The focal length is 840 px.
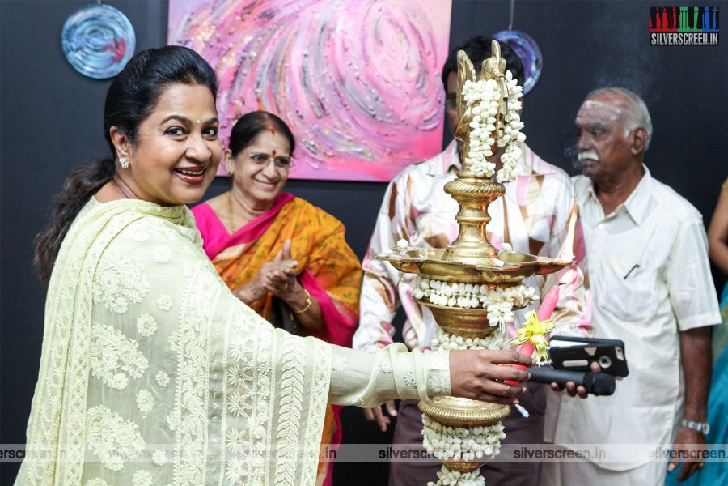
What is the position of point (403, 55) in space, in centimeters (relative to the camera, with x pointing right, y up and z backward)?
(18, 86, -385)

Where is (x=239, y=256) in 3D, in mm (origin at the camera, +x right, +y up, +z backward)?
(-498, -54, -3357)

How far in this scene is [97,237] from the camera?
1.88 metres

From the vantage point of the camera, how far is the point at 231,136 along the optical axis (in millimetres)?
3428

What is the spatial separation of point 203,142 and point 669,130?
2.81 metres

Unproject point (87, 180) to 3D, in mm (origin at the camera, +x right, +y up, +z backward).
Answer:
(-692, 157, -2096)

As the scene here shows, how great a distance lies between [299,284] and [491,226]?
86cm

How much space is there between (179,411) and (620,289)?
213cm

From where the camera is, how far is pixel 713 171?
13.3 feet

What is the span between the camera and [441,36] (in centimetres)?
384

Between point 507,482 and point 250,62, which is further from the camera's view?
point 250,62

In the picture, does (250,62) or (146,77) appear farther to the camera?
(250,62)

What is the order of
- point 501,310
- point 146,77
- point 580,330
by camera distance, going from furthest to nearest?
point 580,330, point 146,77, point 501,310

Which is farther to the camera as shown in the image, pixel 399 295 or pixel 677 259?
pixel 677 259

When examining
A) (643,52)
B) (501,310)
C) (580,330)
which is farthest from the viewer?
(643,52)

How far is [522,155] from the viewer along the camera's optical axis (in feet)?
9.32

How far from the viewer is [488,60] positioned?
65.1 inches

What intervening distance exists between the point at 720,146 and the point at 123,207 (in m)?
3.15

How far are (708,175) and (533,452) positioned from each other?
2.04 m

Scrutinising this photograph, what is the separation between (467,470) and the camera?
66.1 inches

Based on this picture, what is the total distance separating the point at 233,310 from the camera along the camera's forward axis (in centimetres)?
180

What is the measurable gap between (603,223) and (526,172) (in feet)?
2.70

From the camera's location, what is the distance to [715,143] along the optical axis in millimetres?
4070
